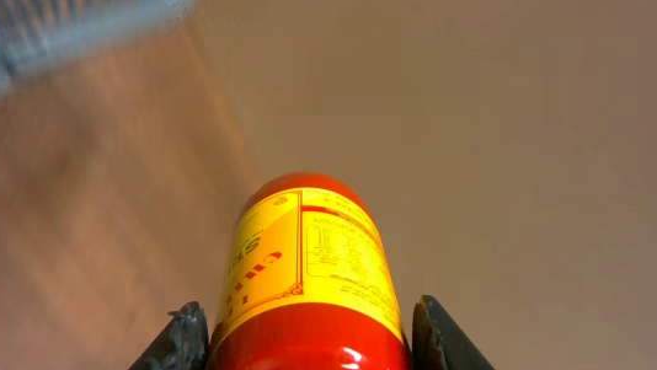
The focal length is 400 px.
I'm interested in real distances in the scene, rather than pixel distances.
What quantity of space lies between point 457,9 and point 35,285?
0.558 metres

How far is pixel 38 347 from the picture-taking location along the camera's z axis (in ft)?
1.348

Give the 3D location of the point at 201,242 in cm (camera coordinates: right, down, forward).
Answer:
(-19.0, 8.6, 59.4)

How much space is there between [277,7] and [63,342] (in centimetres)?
49.5

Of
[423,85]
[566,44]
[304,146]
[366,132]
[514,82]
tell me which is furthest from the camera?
[304,146]

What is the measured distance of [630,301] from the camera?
1.822 feet

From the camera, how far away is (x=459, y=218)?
2.000 feet

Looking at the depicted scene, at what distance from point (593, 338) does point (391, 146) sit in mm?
428

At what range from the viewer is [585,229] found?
1.742ft

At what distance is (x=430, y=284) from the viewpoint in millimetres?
707

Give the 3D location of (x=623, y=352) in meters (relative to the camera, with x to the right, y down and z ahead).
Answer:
(0.444, 0.252, 0.603)

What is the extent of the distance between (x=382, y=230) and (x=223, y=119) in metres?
0.328

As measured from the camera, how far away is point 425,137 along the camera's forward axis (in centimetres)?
56.5

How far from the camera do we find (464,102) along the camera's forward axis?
1.692 ft

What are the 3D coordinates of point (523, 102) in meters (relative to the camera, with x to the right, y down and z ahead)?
(0.237, -0.100, 0.484)

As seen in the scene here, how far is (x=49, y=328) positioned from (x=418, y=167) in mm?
500

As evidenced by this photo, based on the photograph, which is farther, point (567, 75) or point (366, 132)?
point (366, 132)

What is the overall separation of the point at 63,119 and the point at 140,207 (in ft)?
0.454

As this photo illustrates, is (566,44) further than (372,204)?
No

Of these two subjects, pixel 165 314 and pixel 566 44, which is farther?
pixel 165 314

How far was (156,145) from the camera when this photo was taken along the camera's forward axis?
21.86 inches

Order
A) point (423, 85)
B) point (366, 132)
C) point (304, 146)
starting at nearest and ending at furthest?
point (423, 85), point (366, 132), point (304, 146)

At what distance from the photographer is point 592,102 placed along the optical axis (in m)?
0.451
